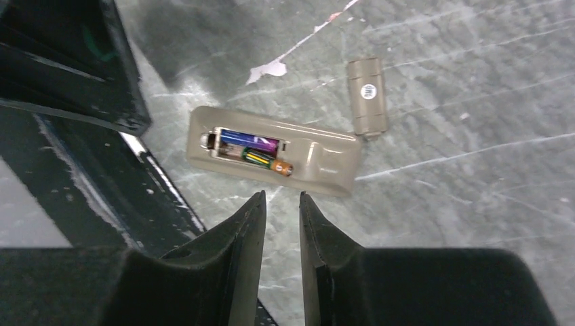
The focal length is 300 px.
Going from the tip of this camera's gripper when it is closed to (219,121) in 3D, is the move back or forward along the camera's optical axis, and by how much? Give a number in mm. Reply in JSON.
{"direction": "forward", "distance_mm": 69}

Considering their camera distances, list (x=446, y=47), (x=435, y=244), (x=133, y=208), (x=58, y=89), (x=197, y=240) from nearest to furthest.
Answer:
(x=197, y=240), (x=58, y=89), (x=446, y=47), (x=435, y=244), (x=133, y=208)

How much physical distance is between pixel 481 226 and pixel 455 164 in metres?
0.055

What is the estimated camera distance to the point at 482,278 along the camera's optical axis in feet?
0.102

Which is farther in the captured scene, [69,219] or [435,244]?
[69,219]

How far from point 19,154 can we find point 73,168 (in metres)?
0.052

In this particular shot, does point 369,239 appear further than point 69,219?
No

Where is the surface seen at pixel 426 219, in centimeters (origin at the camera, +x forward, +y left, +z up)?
(23.3, -10.6, -4.6)

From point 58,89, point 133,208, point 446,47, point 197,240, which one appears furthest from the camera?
point 133,208

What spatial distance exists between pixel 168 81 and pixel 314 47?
0.121 m

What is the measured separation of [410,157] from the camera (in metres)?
0.227

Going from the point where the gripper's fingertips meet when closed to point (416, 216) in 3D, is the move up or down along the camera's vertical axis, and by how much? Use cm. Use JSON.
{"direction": "down", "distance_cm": 2.5}

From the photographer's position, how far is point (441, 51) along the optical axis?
0.698ft

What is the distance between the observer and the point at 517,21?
204 millimetres

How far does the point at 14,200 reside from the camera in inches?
10.57

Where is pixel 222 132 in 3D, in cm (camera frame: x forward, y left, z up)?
(21.9, 5.3, 2.1)

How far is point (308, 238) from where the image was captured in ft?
0.286

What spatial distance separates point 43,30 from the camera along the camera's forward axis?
11.8cm

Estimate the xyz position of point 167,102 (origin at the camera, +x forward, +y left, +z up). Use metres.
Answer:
(0.242, 0.104, 0.048)

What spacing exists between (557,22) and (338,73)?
0.503 ft

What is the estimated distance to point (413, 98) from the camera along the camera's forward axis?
220mm

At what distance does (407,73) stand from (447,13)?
0.048 m

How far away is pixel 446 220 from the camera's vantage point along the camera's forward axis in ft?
0.760

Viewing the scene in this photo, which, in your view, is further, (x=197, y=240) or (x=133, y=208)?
(x=133, y=208)

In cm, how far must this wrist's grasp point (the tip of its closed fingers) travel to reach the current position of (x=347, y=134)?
8.9

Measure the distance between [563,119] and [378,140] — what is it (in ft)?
0.433

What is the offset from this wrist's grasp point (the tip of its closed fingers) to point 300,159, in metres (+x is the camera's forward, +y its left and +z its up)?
(0.066, -0.011, 0.020)
